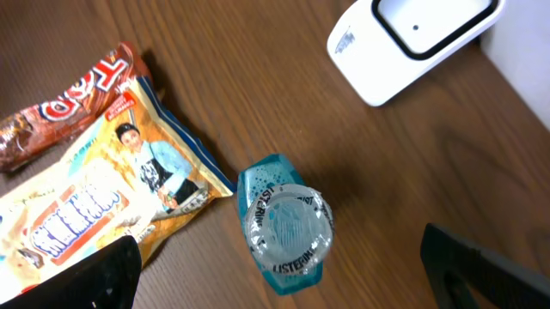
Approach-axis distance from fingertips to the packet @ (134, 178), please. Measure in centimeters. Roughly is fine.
around 12 centimetres
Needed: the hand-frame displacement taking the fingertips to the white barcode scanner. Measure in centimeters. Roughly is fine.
10 centimetres right / 6 centimetres up / 18 centimetres forward
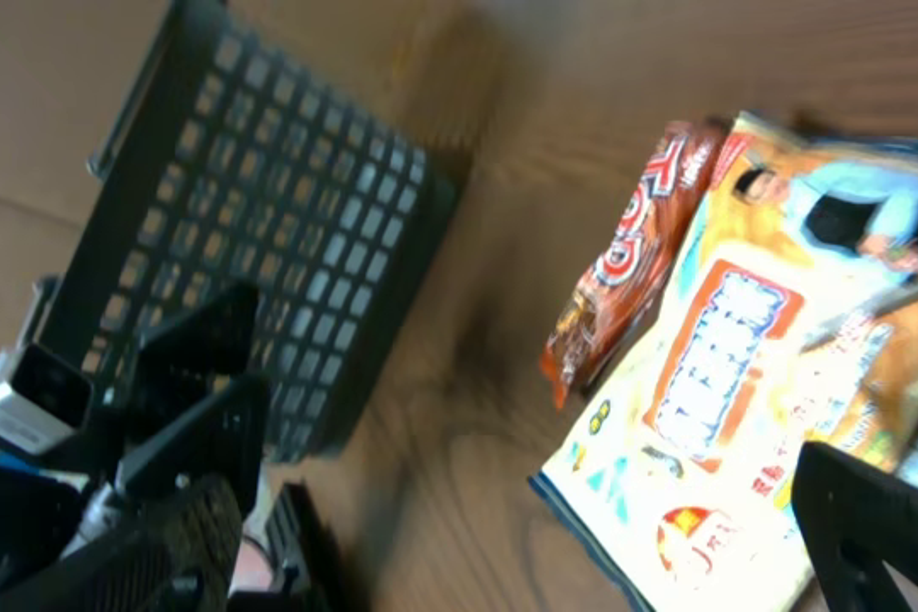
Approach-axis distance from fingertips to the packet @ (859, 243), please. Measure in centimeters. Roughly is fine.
around 11 centimetres
